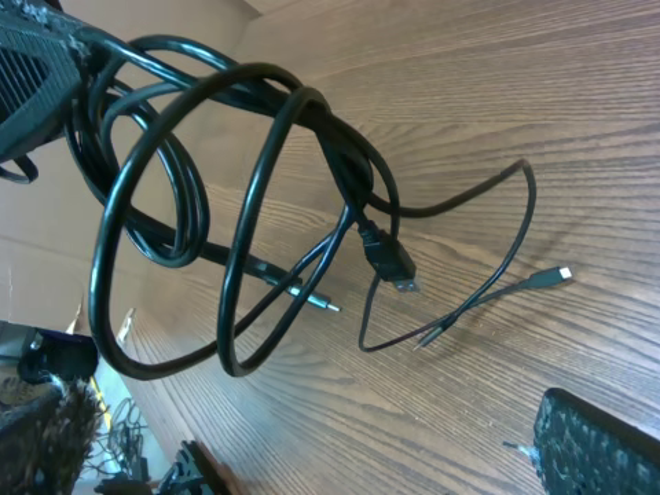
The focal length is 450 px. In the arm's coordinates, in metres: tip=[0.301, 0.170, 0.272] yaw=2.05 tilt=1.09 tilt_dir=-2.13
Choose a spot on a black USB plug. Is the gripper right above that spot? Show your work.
Black USB plug: at (387, 255)
Going straight down, the gripper lands at: (636, 440)
Offset right in the image ≈ -0.021 m
Offset up in the image ≈ 0.061 m
Image right, in the arm's axes = (cos(yaw), sin(yaw)) = (cos(2.05), sin(2.05)) = (-0.461, 0.887)
Image up, in the arm's axes = (-sin(yaw), cos(yaw)) = (-0.887, -0.461)
Move = offset right * image right + offset up * image up = -0.021 * (-0.461, 0.887) + 0.061 * (-0.887, -0.461) = (-0.044, -0.047) m
Target = tip + move = (0.301, 0.170) + (-0.044, -0.047) = (0.257, 0.123) m
Distance to move = sqrt((-0.044)^2 + (-0.047)^2) = 0.064 m
Lined up (within 0.02 m)? 0.064 >= 0.02, so no
